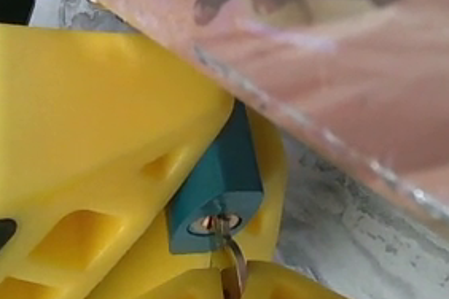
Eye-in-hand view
The estimated width of the padlock is 1.2cm.
The distance of the padlock seen at (223, 169) from the thin key seen at (231, 280) is about 1.5cm.
